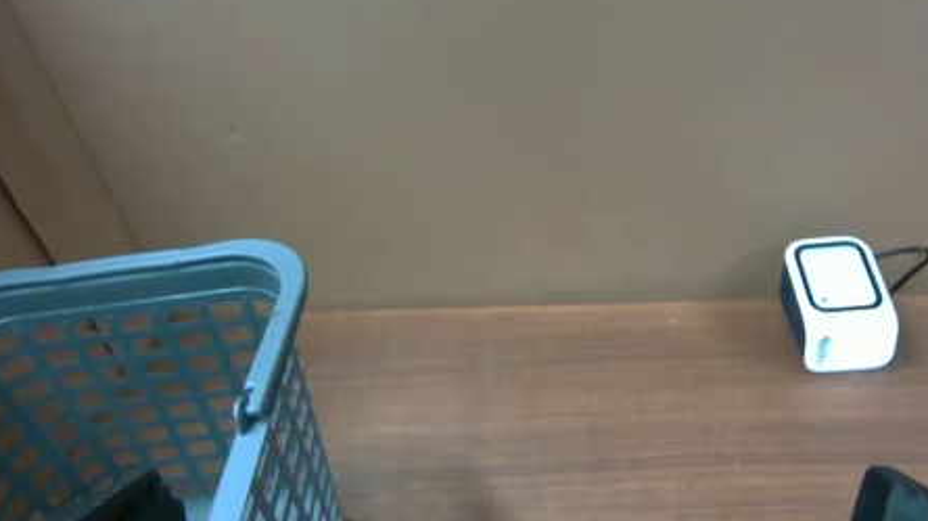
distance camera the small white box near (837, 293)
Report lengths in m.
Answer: The depth is 0.675 metres.
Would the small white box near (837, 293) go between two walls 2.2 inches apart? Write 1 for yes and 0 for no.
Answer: 0
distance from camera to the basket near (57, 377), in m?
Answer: It's 0.528 metres away.
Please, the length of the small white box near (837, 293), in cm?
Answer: 14.0 centimetres.
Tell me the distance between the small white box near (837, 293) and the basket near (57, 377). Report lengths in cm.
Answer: About 70.0 centimetres, straight-line.
